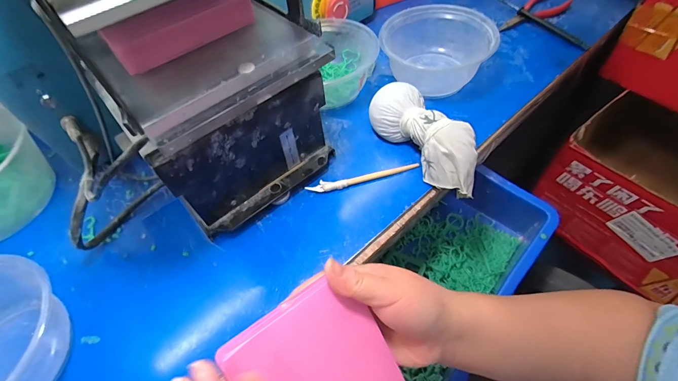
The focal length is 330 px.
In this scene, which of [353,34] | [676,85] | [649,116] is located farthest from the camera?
[649,116]

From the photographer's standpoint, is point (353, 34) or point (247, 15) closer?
point (247, 15)

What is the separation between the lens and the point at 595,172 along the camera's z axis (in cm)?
46.4

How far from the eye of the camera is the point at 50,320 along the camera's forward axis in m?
0.284

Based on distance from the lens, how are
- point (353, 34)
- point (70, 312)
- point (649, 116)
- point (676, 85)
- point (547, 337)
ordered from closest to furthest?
point (547, 337) < point (70, 312) < point (353, 34) < point (676, 85) < point (649, 116)

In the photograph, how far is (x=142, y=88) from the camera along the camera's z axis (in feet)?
0.741

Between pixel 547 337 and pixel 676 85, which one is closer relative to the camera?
pixel 547 337

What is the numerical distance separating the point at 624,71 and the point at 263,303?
63.9 centimetres

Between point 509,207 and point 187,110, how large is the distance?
0.394 m

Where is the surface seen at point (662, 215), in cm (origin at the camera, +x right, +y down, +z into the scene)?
(41.6, 3.2, 42.6)

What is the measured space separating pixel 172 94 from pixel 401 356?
0.245 meters

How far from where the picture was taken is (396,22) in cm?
42.4

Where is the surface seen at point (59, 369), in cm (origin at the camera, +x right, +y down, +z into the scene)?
(-22.6, 14.5, 26.8)

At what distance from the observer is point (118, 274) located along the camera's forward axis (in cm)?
31.5

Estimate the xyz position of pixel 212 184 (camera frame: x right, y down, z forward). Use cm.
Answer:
(-11.1, -0.5, 29.1)

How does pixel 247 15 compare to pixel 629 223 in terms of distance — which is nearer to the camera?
pixel 247 15

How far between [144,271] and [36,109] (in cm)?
17.8

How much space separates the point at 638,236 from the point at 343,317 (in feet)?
1.592

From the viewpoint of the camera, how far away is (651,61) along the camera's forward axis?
0.482 m

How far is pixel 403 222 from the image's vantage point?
0.326m

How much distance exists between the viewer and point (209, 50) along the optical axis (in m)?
0.246

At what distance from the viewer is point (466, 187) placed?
0.323 meters

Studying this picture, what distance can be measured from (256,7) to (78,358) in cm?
32.6
